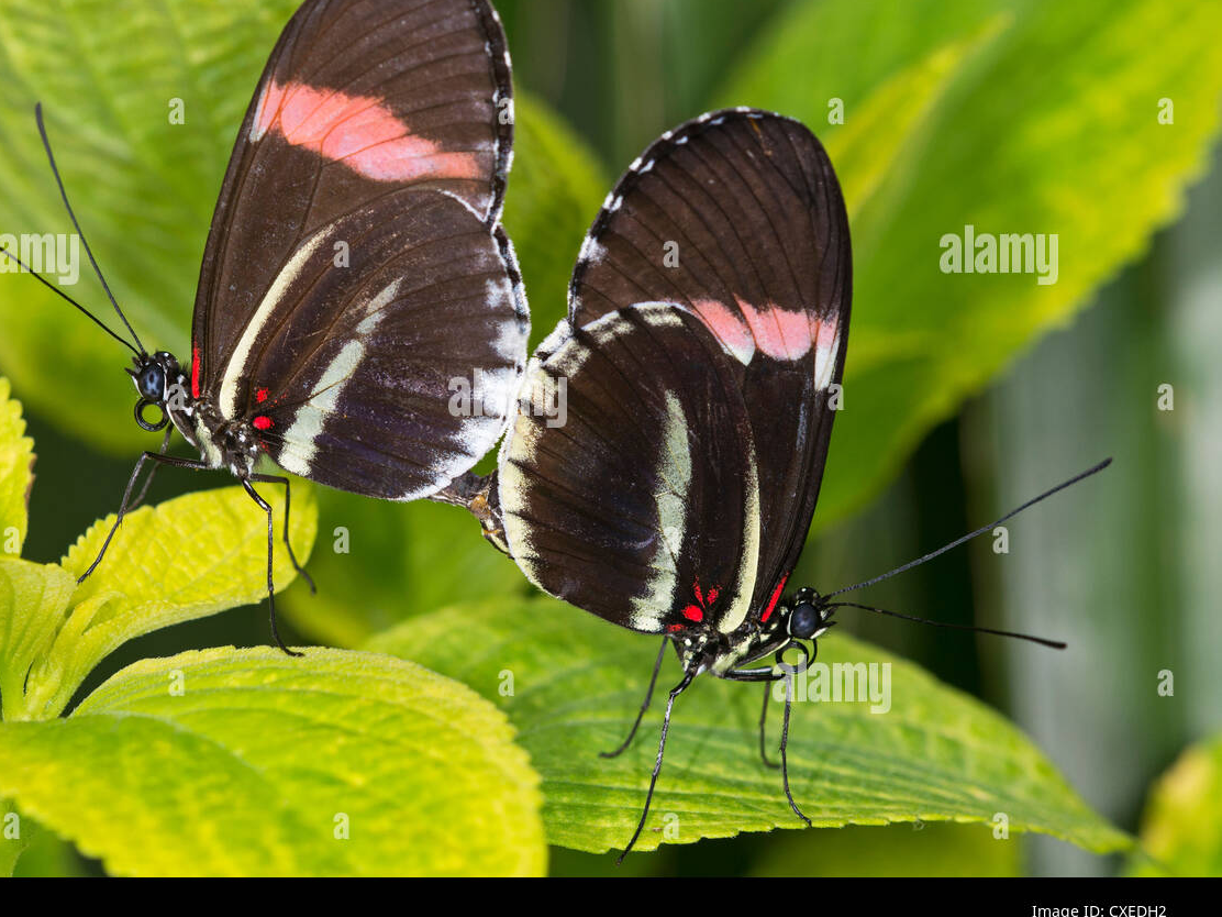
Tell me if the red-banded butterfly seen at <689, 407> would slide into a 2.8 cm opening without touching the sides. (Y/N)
N.
